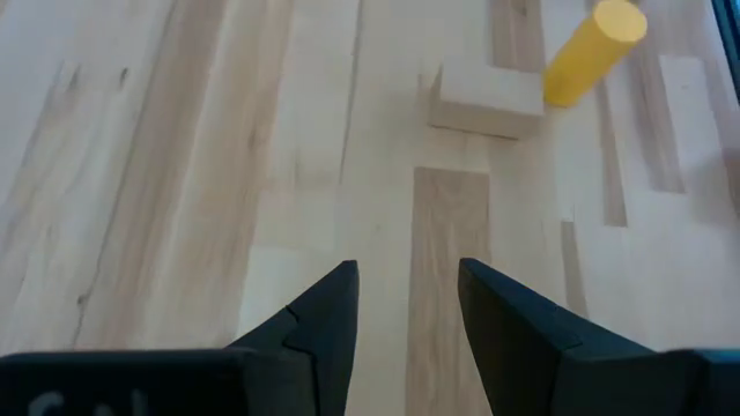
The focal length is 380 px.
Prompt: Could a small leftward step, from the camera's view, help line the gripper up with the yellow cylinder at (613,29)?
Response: No.

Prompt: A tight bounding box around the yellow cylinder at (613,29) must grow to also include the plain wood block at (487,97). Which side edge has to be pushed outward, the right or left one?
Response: Left.

